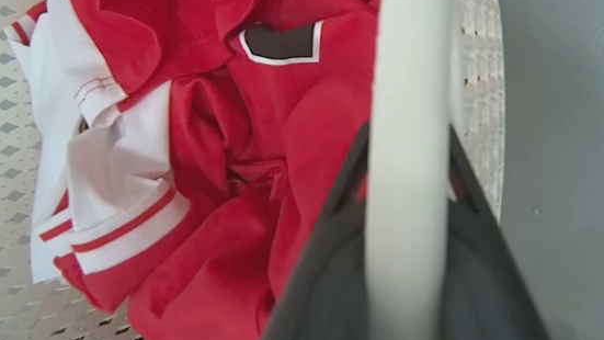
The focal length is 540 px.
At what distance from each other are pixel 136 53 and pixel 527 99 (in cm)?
16.8

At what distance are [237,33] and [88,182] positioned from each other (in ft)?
0.26

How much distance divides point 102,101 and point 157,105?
2.4cm

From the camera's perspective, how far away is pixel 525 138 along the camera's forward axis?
8.85 inches

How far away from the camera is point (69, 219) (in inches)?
9.08

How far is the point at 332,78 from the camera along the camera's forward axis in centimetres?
19.2

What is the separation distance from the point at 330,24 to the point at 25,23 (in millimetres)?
148

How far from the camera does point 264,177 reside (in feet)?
0.80

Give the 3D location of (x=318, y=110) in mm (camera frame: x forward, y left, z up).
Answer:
(183, -6, 20)

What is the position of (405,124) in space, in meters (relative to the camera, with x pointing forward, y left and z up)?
(0.071, -0.014, 0.006)

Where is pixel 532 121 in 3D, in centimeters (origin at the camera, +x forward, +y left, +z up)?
(22.2, -10.0, 2.0)

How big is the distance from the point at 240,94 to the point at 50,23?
0.281 ft

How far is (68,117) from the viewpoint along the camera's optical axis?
240 mm

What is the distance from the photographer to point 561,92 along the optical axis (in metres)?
0.21

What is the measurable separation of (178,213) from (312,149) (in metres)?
0.07

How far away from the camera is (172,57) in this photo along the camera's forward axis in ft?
0.76

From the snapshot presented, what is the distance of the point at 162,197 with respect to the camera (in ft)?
0.73

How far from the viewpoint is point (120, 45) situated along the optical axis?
0.23m
